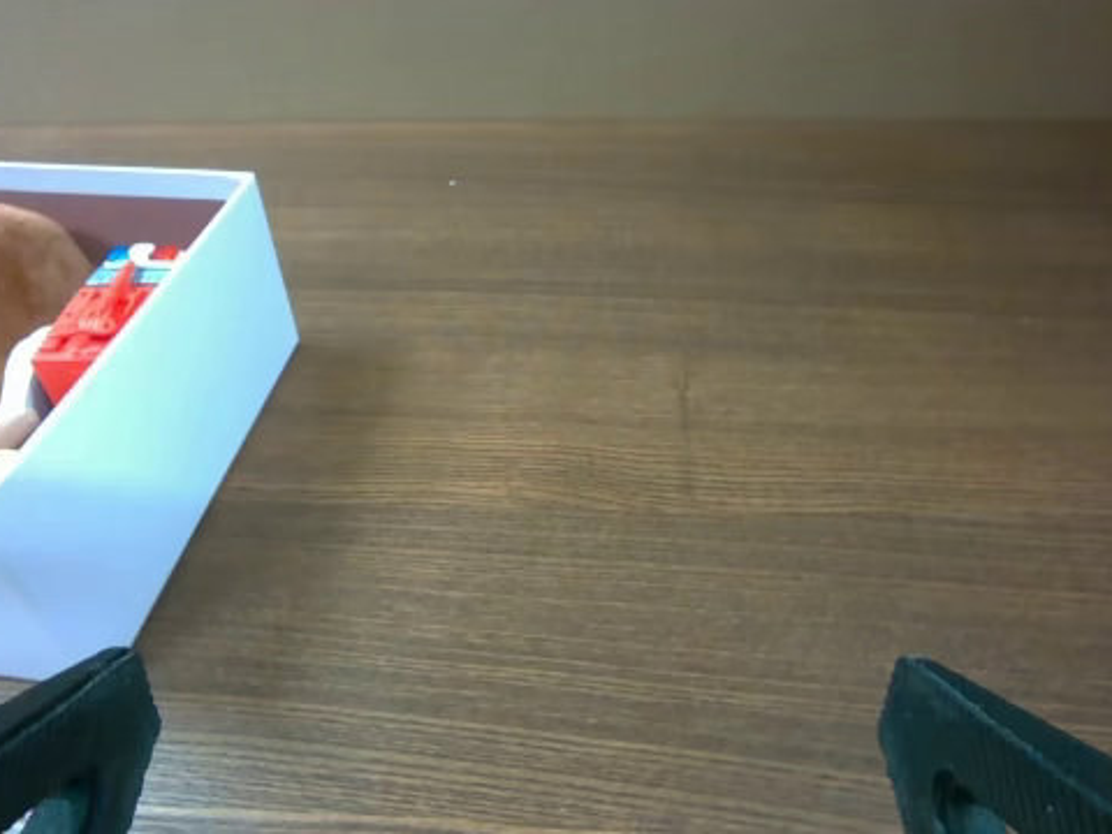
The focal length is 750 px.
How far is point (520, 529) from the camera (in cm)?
29.6
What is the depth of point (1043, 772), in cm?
6.7
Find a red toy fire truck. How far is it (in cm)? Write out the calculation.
Location: (135, 267)
Endpoints: (40, 380), (154, 245)
Span in the image = √((154 − 40)² + (380 − 245)²) = 177 px
True span ≈ 7.3 cm
Distance = focal length × true span ÷ span in the image = 750 × 7.3 ÷ 177 = 30.9 cm
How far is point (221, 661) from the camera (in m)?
0.257
